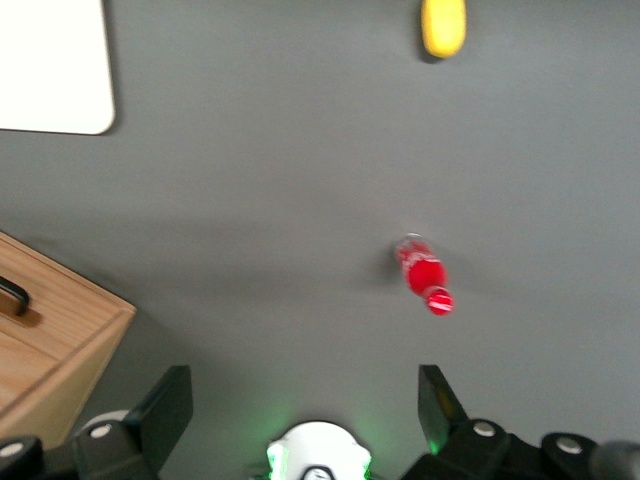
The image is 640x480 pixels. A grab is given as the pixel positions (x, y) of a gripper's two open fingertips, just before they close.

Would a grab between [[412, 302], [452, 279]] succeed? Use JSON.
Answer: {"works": true}

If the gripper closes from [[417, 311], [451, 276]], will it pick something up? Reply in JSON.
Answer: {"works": true}

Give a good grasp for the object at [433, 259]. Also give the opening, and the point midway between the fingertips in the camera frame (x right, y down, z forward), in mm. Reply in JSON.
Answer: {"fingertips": [[402, 293], [463, 288]], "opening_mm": 71, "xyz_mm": [125, 58, 444]}

